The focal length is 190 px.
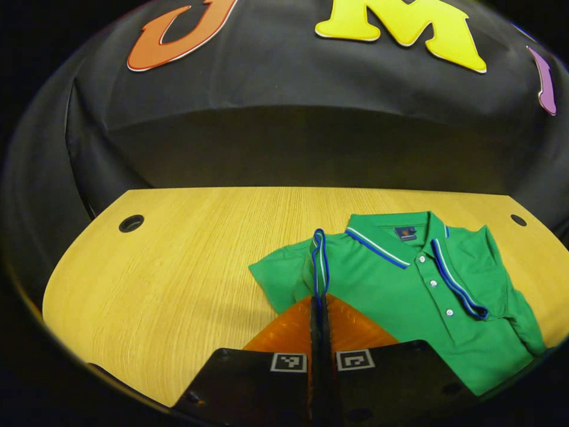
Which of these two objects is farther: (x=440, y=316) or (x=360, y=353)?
(x=440, y=316)

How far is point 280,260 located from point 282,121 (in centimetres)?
22.7

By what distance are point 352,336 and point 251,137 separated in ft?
1.030

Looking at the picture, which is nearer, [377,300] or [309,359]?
[309,359]

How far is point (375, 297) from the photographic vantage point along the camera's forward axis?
0.162 metres

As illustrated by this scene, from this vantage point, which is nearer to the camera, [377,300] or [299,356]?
[299,356]

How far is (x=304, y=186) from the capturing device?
1.193ft

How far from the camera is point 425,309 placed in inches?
5.33

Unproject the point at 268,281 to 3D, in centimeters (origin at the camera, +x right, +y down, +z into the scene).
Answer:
(-2.0, 8.6, 20.0)

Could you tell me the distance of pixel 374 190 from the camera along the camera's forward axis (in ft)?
1.139

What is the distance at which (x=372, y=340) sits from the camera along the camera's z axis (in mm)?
65

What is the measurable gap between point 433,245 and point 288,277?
20.3cm

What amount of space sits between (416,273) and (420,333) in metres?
0.090

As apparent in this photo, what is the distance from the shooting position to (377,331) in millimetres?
72

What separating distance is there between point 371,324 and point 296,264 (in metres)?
0.137

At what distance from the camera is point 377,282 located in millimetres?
178

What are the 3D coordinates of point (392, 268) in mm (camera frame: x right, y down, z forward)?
(127, 76, 191)

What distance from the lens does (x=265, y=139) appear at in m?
0.288

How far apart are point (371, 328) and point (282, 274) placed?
0.452ft

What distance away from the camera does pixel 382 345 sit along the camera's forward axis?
0.193ft

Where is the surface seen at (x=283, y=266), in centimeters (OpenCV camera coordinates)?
(-0.2, 7.0, 21.4)
